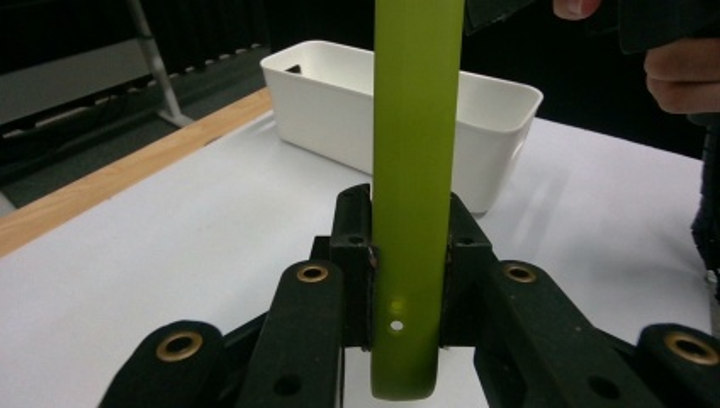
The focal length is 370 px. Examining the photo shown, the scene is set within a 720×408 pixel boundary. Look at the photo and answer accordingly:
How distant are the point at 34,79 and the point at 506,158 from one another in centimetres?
168.4

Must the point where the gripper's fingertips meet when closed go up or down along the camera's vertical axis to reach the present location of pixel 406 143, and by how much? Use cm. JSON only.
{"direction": "up", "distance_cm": 2.0}

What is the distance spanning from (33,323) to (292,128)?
279 mm

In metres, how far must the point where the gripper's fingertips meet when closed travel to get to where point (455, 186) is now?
0.231

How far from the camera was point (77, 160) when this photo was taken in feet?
5.113

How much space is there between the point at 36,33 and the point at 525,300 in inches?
80.24

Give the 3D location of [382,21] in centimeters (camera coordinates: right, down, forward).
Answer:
(0.4, -3.4, 6.8)

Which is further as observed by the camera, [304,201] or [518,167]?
[518,167]

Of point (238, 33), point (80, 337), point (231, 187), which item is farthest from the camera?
point (238, 33)

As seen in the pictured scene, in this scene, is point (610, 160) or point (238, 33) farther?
point (238, 33)

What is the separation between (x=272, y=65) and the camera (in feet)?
1.328

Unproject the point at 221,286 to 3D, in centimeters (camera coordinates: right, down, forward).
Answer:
(-10.9, 6.4, 28.9)

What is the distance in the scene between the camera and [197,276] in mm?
297

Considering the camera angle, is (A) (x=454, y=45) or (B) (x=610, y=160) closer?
(A) (x=454, y=45)

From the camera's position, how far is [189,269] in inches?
11.88

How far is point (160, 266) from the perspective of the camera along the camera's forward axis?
305mm

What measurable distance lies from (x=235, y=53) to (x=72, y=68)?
117.6 centimetres

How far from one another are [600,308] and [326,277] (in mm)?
284

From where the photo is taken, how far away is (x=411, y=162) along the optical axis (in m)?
0.074

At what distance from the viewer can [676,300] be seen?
0.283 m

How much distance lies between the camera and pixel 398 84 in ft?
0.232

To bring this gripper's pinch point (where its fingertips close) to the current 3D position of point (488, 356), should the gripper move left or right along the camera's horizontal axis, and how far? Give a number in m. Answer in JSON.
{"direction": "right", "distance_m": 0.017}

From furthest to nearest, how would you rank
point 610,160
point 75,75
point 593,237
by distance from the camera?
1. point 75,75
2. point 610,160
3. point 593,237

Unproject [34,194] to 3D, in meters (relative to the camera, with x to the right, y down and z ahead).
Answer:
(-1.239, -0.039, 1.393)

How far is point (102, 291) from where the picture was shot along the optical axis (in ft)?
0.940

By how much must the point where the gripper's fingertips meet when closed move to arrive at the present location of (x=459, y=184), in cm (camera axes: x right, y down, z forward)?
(7.9, -2.6, 21.4)

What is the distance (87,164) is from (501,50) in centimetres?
164.5
